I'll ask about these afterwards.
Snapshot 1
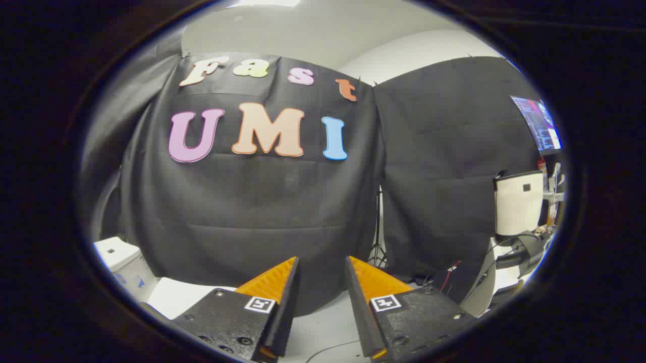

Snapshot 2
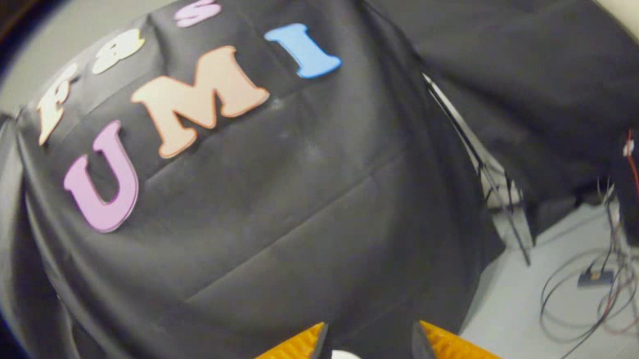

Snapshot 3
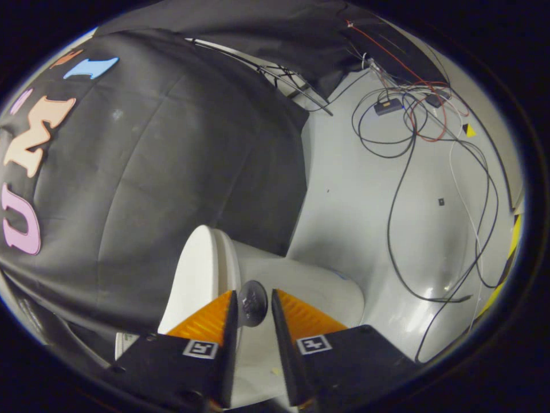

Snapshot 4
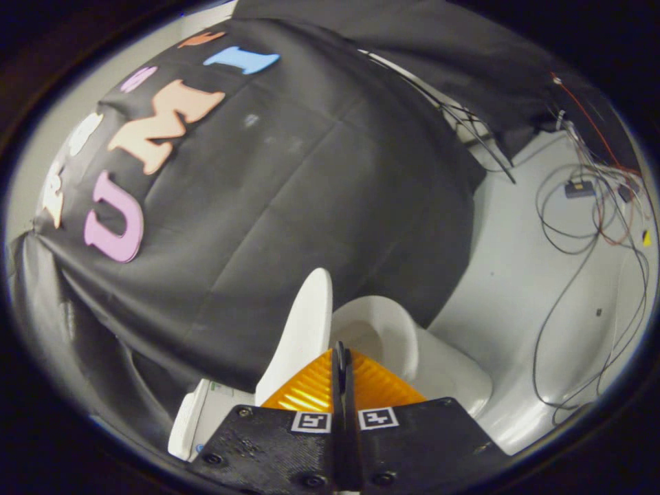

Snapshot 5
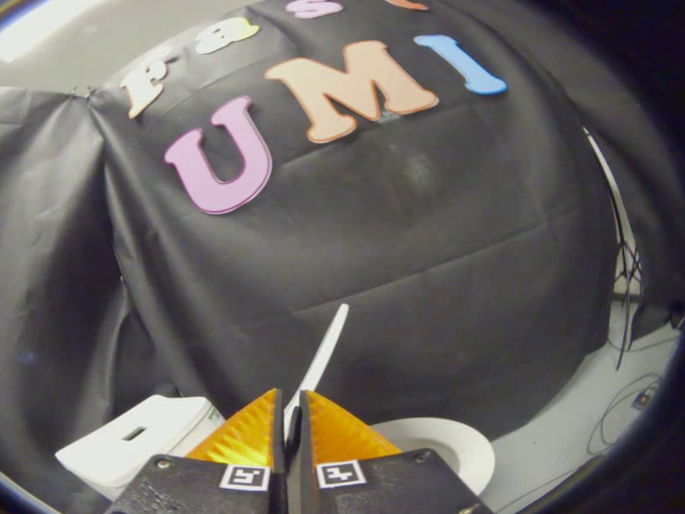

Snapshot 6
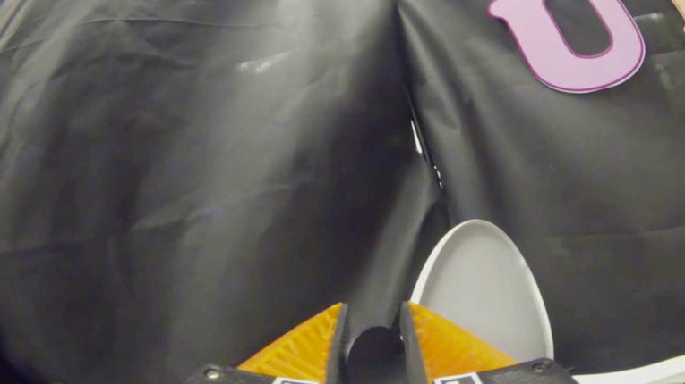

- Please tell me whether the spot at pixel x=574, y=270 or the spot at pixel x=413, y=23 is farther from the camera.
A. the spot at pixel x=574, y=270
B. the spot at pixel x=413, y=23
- B.
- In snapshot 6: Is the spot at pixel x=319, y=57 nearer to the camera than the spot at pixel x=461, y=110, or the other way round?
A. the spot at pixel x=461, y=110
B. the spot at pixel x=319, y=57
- B.
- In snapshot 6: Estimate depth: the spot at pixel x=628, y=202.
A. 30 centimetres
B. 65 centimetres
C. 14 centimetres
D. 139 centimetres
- A.
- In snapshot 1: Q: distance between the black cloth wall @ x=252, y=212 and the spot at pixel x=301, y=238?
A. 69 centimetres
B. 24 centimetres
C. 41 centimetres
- B.
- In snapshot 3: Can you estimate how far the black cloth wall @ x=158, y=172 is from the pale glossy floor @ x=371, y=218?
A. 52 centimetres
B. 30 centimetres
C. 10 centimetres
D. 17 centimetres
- A.
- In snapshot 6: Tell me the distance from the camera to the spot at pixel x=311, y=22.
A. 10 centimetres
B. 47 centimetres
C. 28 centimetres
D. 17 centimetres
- B.
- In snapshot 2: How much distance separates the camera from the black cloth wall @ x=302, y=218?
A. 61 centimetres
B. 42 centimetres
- A.
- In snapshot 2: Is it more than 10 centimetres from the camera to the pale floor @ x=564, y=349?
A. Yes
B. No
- A.
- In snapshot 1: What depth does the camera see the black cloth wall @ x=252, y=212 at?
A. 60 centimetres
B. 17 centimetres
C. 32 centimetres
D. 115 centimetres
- A.
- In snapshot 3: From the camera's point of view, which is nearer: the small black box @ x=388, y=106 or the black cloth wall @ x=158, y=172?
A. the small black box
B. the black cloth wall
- A.
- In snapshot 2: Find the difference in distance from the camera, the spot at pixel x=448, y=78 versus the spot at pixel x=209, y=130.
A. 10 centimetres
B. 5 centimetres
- A.
